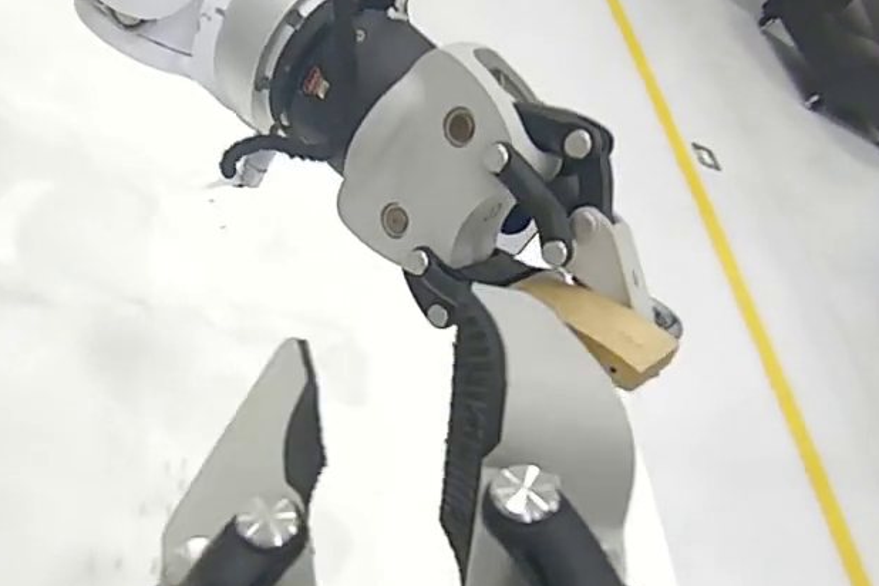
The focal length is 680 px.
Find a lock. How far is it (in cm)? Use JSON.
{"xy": [620, 330], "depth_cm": 19.5}
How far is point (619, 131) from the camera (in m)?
2.25
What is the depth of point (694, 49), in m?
2.95
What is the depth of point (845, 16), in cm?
310.3
